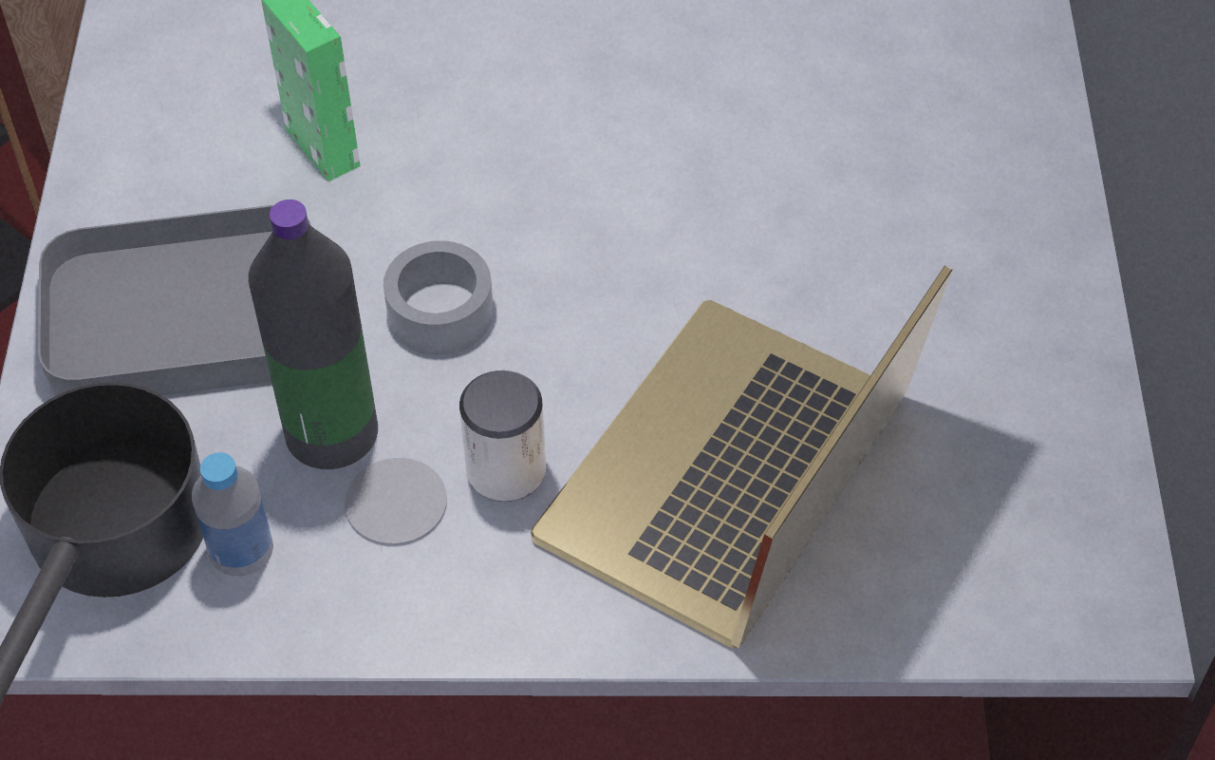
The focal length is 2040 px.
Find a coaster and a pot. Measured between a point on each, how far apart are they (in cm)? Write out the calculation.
Coaster: at (396, 502), depth ≈ 187.0 cm
Pot: at (98, 491), depth ≈ 187.9 cm
Offset across the image ≈ 27.5 cm
Depth offset = 187.9 - 187.0 = 0.9 cm
Distance = √(offset across the image² + depth offset²) = √(27.5² + 0.9²) = 27.5 cm
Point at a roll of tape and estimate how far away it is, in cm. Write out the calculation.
Location: (433, 270)
Edge pixels: (431, 241), (447, 354)
Apparent size = √((447 - 431)² + (354 - 241)²) = 114 px
True size ≈ 11.5 cm
Distance from the camera = focal length · true size / apparent size = 2040 · 11.5 / 114 = 205.8 cm
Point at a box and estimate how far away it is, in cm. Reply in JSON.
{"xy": [312, 85], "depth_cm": 199.5}
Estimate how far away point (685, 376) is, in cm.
194.3
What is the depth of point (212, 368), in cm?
192.7
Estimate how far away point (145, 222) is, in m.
2.026
